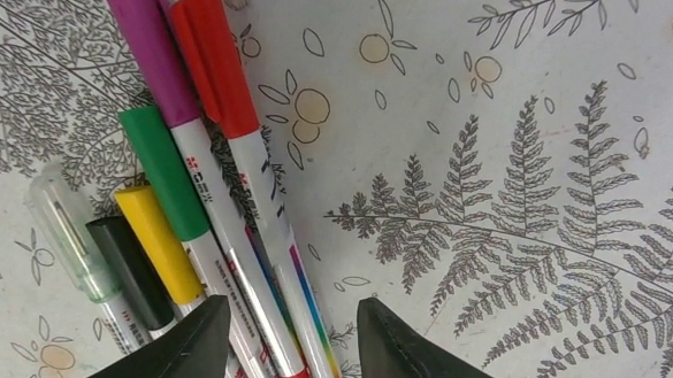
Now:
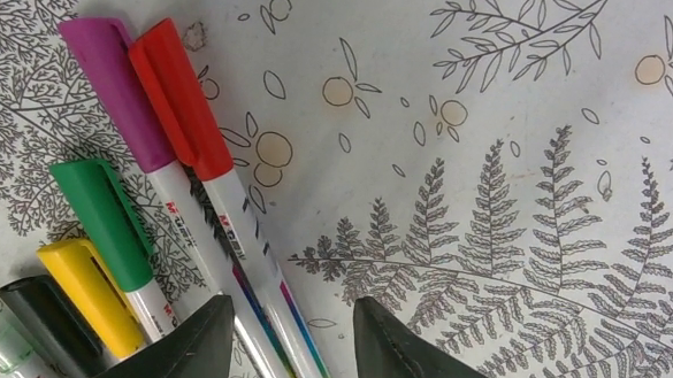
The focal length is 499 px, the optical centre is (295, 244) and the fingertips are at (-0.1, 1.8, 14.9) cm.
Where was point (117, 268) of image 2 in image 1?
[174, 218]
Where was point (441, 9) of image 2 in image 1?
out of view
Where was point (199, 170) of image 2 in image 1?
[226, 128]
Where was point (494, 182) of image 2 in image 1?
[528, 139]
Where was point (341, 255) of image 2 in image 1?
[375, 212]
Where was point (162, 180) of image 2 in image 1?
[185, 137]
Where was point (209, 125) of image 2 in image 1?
[239, 84]
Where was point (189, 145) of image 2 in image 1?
[216, 103]
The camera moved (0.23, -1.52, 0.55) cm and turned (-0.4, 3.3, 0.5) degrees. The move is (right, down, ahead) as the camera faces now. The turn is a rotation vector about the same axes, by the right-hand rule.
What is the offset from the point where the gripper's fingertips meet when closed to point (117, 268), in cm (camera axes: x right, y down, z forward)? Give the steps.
In image 1: (174, 218)
Lens distortion: small
With the camera's turn undone = (174, 218) rotated by (0.4, -3.3, -0.5) degrees = (143, 215)
Parallax in y = 215 - 268 = -53 px
Pixels from centre = 215 - 244 = -29 px
Depth = (focal length * move down - pixels from centre * move ahead) / parallax = (499 * (-1.52) - (-29) * 0.55) / (-53) = (-758.48 - (-15.95)) / (-53) = -742.53 / (-53) = 14.0 cm
Right of the camera = (x - centre x) * depth / focal length = (117 - 295) * 14.0 / 499 = -5.0 cm
Down from the camera = (y - centre y) * depth / focal length = (268 - 244) * 14.0 / 499 = 0.7 cm
Offset = (right, down, depth) - fingertips = (-5.0, 0.7, 14.0) - (-0.1, 1.8, 14.9) = (-4.9, -1.1, -0.9) cm
Is that point where the fingertips would close? maybe
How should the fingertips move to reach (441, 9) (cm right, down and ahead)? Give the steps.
In image 1: out of view, so can't triangulate
Depth by eye: about 13.1 cm
Right of the camera = (x - centre x) * depth / focal length = (441 - 295) * 13.1 / 499 = 3.8 cm
Down from the camera = (y - centre y) * depth / focal length = (9 - 244) * 13.1 / 499 = -6.2 cm
Offset = (right, down, depth) - fingertips = (3.8, -6.2, 13.1) - (-0.1, 1.8, 14.9) = (3.9, -8.0, -1.8) cm
Is that point where the fingertips would close? no
